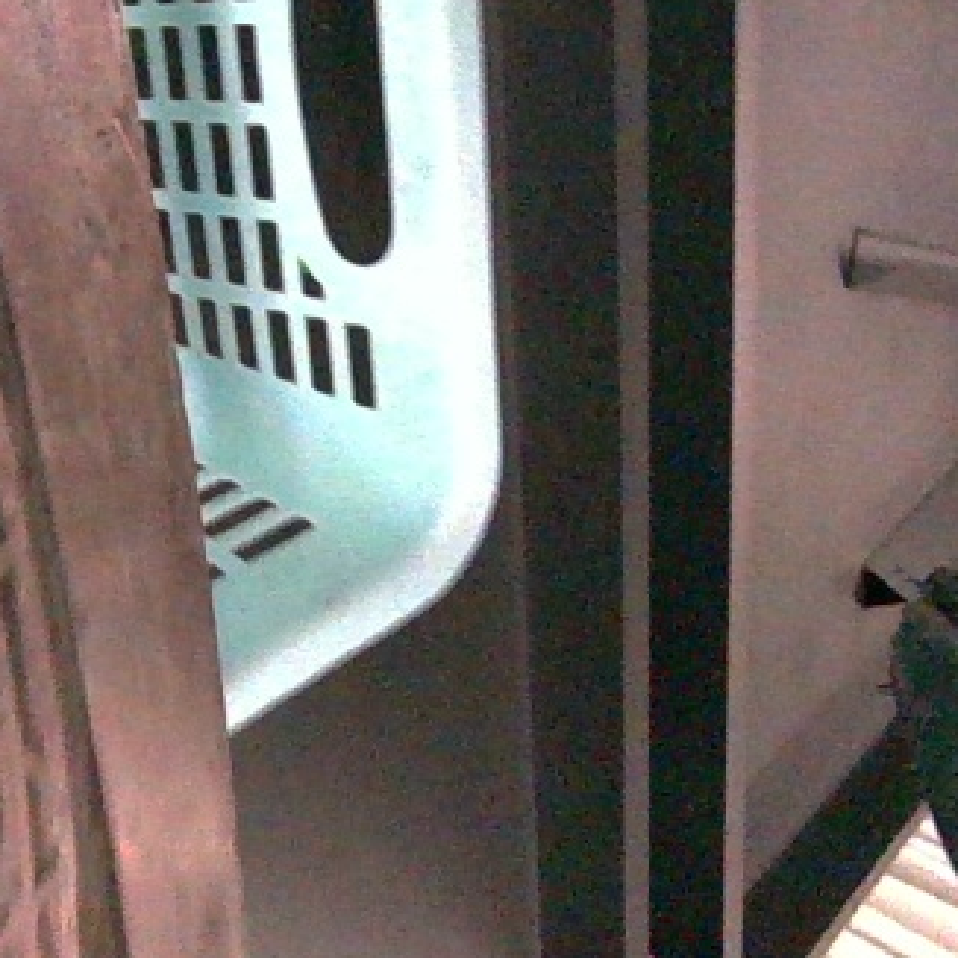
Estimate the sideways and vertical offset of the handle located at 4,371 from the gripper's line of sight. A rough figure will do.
Left: 3 centimetres and up: 2 centimetres.
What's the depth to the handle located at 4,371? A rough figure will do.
9 centimetres.
